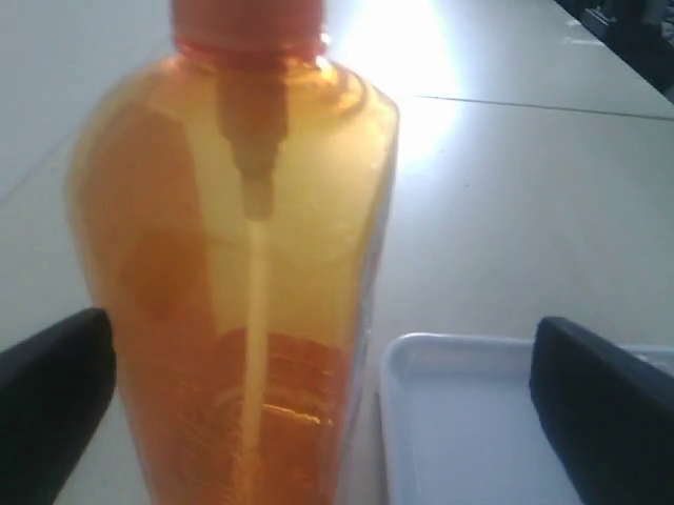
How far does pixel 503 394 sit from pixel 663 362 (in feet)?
0.36

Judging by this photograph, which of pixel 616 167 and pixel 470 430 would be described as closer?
pixel 470 430

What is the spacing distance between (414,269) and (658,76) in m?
0.65

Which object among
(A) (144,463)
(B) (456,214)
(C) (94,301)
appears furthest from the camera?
(B) (456,214)

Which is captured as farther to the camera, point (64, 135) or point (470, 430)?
point (64, 135)

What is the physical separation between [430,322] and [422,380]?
0.159 feet

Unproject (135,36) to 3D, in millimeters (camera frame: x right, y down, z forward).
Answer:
(-248, -240, 650)

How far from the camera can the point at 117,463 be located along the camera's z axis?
266 millimetres

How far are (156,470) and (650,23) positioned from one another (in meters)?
0.96

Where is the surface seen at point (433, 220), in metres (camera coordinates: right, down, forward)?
(0.083, -0.007, 0.439)

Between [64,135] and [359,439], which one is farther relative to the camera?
[64,135]

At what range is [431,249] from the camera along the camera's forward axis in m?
0.41

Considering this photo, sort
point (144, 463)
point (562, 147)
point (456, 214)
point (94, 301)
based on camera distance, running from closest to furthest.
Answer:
point (144, 463) → point (94, 301) → point (456, 214) → point (562, 147)

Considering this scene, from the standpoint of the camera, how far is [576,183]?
1.624 feet

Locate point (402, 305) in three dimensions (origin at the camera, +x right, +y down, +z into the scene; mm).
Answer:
(47, 53, 357)

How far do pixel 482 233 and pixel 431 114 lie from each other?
8.95 inches

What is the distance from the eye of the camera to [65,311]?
0.34 meters

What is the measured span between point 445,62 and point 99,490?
2.203 ft

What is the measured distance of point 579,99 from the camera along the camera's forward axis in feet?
2.15

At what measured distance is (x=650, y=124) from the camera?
1.982 ft

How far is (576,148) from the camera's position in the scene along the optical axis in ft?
1.81

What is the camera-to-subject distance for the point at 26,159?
46.7 cm

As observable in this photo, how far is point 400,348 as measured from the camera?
31.9 centimetres
